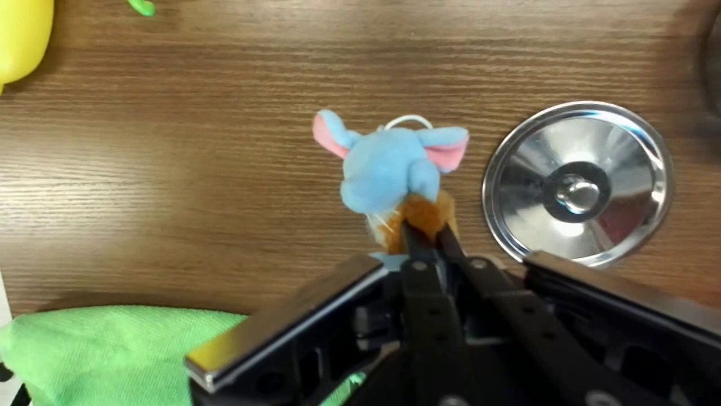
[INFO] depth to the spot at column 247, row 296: 28.4cm
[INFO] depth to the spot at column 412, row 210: 16.0cm
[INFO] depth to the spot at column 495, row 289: 10.9cm
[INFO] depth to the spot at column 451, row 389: 7.0cm
